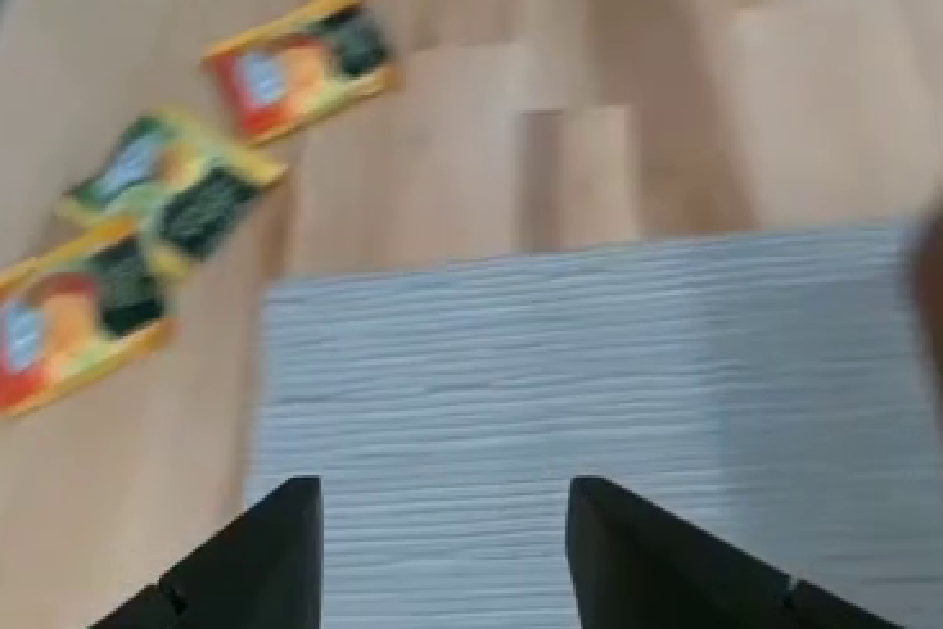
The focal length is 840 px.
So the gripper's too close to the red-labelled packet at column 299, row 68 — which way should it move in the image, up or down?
down
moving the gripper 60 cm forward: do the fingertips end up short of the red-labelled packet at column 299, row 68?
no
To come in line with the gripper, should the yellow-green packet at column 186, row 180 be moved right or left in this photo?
right
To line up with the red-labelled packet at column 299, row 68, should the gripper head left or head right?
left
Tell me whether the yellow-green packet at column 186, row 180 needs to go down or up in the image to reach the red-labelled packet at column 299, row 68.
up
